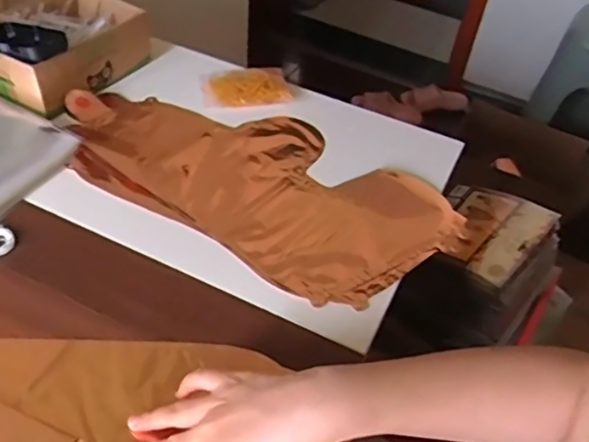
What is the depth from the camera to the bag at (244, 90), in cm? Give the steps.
Edge pixels: (205, 94), (295, 86)
True size parallel to the image plane ≈ 11.6 cm
Apparent size = √((295 - 205)² + (94 - 86)²) = 90 px
Focal length ≈ 580 px
Distance = focal length × true size / apparent size = 580 × 11.6 / 90 = 74.8 cm
